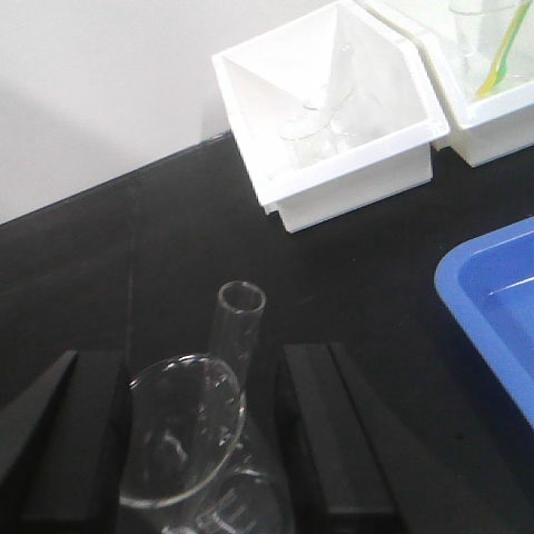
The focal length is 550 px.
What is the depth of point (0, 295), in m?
0.625
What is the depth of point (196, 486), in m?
0.240
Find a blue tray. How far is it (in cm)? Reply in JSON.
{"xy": [524, 323], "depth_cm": 33.7}
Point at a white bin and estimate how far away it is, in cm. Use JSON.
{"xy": [347, 167], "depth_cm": 43.8}
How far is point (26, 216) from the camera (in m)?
0.761
